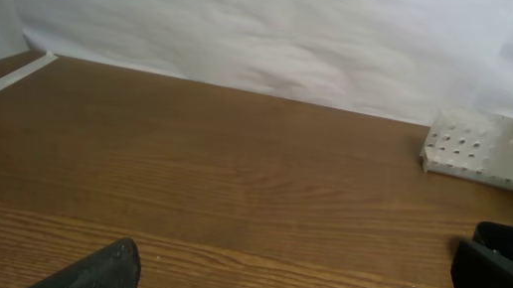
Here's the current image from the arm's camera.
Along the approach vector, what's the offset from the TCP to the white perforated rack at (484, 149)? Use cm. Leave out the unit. 34.7
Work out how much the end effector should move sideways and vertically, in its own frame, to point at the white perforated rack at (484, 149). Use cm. 24.9 to the right / 14.0 down
